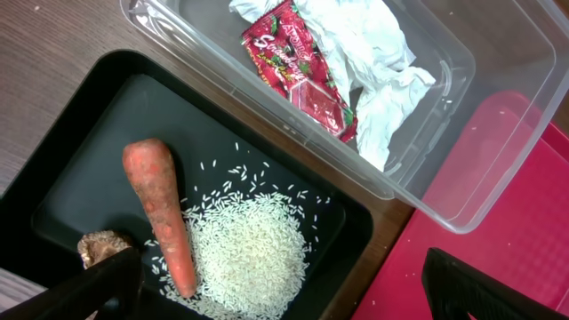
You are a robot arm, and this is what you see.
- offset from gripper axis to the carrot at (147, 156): left by 4.2 inches, then down by 0.9 inches
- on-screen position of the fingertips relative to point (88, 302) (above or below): above
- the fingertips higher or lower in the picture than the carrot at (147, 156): lower
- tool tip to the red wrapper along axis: 8.0 inches
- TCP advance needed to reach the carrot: 5.2 inches
